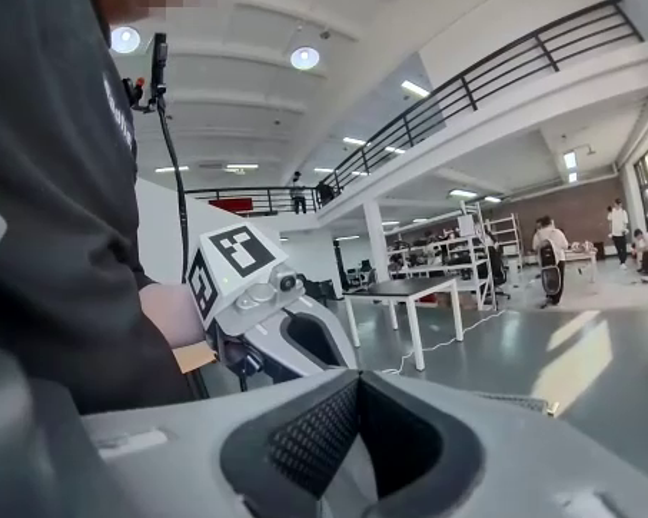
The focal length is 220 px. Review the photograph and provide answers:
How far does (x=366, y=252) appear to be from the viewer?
802.0 centimetres

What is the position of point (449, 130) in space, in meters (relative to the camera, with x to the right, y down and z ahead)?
(1.721, -1.846, 2.469)

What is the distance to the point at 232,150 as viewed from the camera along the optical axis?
24.013 ft

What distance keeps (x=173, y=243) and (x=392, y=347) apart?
3.843 metres

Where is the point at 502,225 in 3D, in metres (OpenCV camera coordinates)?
(5.697, -1.121, 5.486)

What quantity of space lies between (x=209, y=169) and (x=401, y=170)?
7.264 m

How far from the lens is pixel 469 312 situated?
107.18 inches

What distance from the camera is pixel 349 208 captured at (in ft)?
16.646

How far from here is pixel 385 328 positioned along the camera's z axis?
316.6 centimetres

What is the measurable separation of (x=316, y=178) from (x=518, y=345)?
8.697 m

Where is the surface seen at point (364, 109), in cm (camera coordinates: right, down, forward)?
(103.6, -436.5, 548.7)

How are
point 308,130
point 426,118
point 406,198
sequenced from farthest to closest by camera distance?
point 308,130
point 406,198
point 426,118

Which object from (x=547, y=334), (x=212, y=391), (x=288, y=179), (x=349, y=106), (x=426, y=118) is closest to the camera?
(x=547, y=334)

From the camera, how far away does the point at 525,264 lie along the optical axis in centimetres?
493.6

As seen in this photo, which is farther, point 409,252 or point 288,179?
point 288,179

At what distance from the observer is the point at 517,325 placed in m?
1.838

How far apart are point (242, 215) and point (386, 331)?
4761 millimetres

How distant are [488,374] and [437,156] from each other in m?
2.994

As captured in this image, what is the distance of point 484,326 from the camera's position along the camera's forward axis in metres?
2.123

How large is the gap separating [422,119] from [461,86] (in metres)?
0.941

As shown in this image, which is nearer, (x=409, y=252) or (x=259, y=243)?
(x=259, y=243)

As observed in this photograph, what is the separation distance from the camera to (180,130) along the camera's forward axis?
18.366 ft
